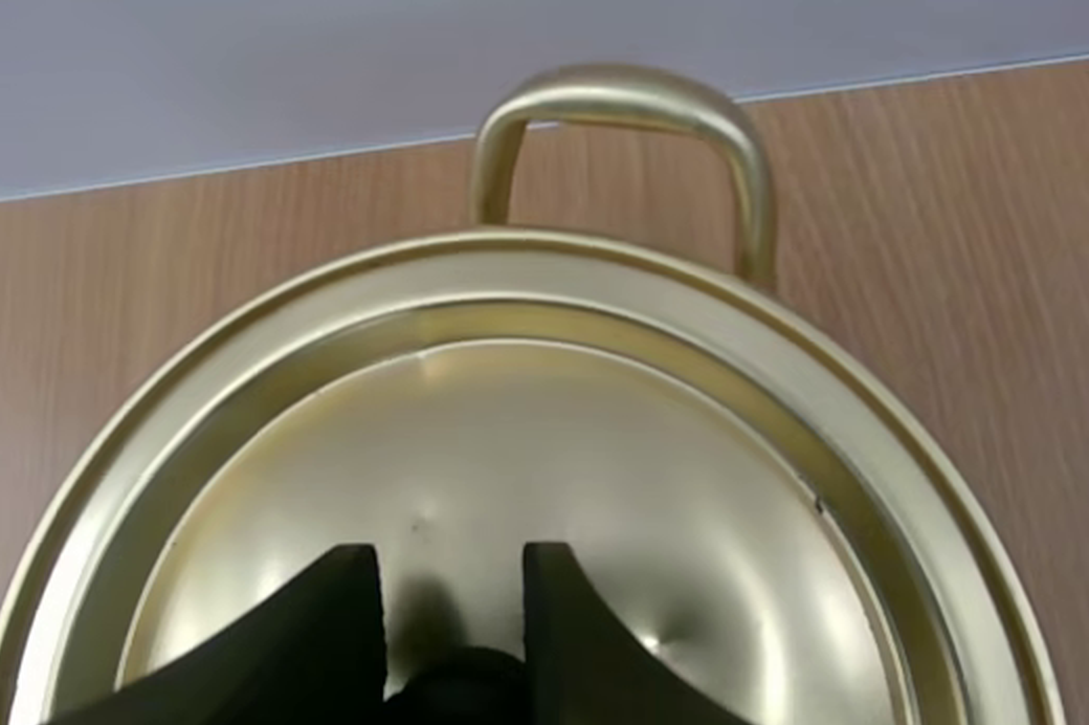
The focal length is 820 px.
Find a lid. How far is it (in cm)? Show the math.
Pixel: (449, 401)
Edges: (80, 461), (1020, 592)
Span in the image = √((1020 - 80)² + (592 - 461)²) = 949 px
Real span ≈ 15.3 cm
Distance = focal length × real span / span in the image = 820 × 15.3 / 949 = 13.2 cm
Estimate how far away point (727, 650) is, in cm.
13.0
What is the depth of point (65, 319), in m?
0.24
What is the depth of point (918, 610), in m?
0.12
